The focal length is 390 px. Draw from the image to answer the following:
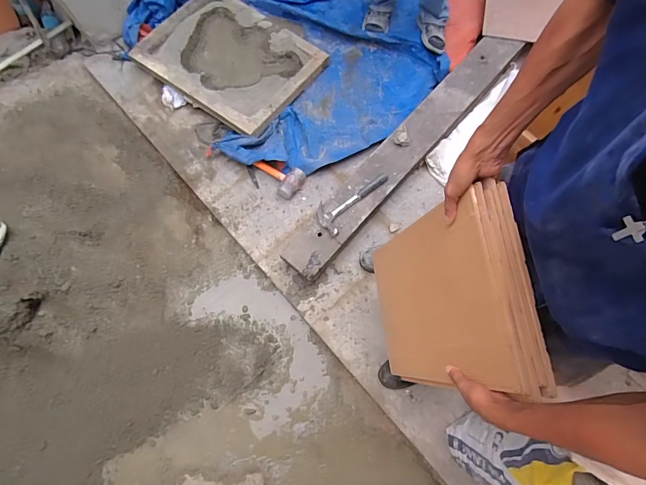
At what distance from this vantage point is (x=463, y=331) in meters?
0.618

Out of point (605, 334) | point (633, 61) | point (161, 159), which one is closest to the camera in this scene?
point (633, 61)

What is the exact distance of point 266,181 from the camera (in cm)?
148.2

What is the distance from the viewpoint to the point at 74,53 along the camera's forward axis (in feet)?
5.595

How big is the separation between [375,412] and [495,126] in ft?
3.337

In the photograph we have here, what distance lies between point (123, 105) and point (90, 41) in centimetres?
36.7

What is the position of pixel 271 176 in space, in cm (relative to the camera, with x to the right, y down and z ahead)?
(-19.3, -24.9, 146.5)

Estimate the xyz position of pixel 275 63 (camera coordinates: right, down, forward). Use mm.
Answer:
(-189, -726, 1580)

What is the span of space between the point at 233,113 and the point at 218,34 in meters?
0.395

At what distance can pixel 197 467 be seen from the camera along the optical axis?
3.995ft

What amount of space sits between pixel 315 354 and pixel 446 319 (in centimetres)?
72.1

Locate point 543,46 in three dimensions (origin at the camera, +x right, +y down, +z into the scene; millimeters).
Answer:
(253, -224, 432)

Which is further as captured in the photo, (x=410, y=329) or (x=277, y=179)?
(x=277, y=179)

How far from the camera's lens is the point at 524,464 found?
848mm

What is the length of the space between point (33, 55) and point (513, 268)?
81.89 inches

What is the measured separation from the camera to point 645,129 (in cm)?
21.8

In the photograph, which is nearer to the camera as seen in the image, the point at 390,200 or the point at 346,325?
the point at 346,325

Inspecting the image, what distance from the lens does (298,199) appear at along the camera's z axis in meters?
1.463

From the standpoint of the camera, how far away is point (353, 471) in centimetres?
118.7

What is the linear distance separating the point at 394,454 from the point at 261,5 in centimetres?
181.8

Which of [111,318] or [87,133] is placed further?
[87,133]

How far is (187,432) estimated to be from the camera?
49.03 inches

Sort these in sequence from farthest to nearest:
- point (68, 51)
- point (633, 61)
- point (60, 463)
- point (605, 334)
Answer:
point (68, 51) > point (60, 463) > point (605, 334) > point (633, 61)
